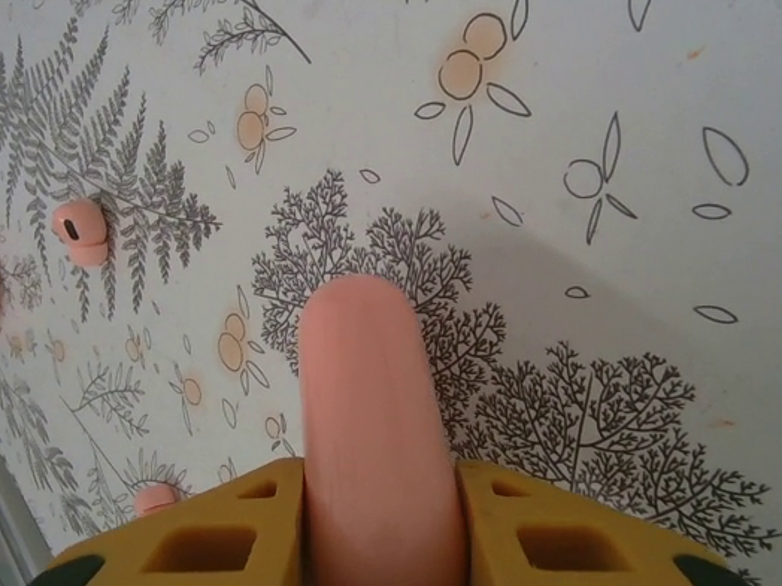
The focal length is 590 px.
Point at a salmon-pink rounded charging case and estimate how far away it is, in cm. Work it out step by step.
Pixel: (370, 428)
Opposite edges: (305, 459), (449, 452)
Apparent size = √((449 − 305)² + (459 − 452)²) = 144 px
Actual size ≈ 2.1 cm
Distance from the camera = focal length × actual size ÷ apparent size = 590 × 2.1 ÷ 144 = 8.6 cm
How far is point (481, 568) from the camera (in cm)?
6.9
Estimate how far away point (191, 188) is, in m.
0.17
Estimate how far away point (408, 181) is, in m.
0.12
